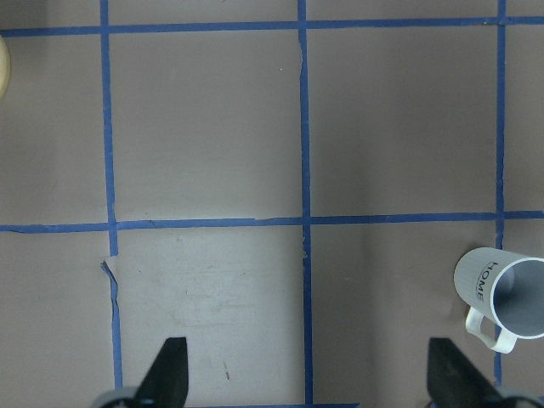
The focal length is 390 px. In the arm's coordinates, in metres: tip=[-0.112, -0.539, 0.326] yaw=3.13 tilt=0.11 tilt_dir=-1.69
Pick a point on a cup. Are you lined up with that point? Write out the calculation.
Cup: at (507, 295)
Where the gripper would land: (283, 251)
Gap right in the image ≈ 0.272 m
Gap up in the image ≈ -0.059 m
Image right, in the arm's axes = (cos(yaw), sin(yaw)) = (cos(3.13), sin(3.13)) = (-1.000, 0.012)
Image up, in the arm's axes = (-sin(yaw), cos(yaw)) = (-0.012, -1.000)
Move = gap right × image right + gap up × image up = 0.272 × (-1.000, 0.012) + (-0.059) × (-0.012, -1.000) = (-0.271, 0.062) m
Target = tip + move = (-0.112, -0.539) + (-0.271, 0.062) = (-0.383, -0.477) m
Length of the move = √((-0.271)² + 0.062²) = 0.278 m
Lined up (within 0.02 m)? 0.278 ≥ 0.02, so no
